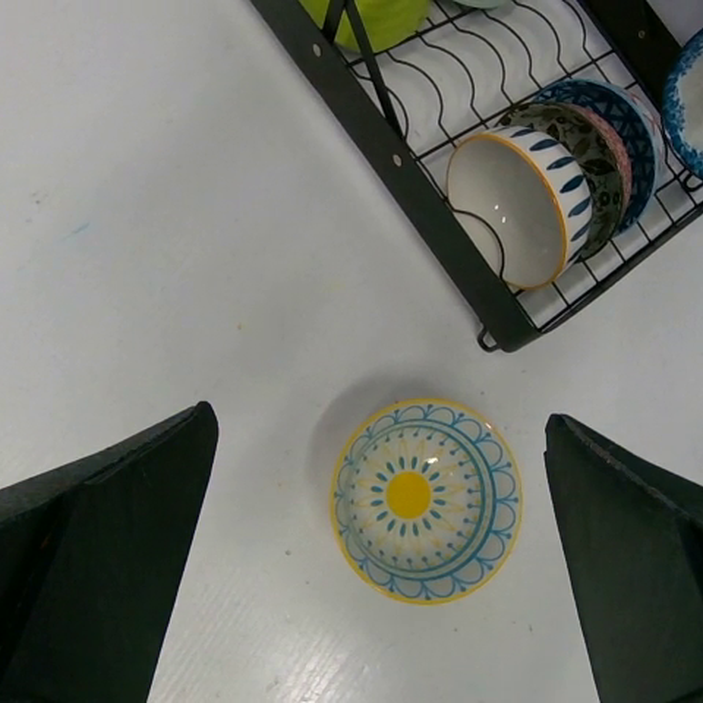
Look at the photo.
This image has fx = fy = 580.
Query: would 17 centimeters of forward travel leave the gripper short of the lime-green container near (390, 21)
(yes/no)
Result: Yes.
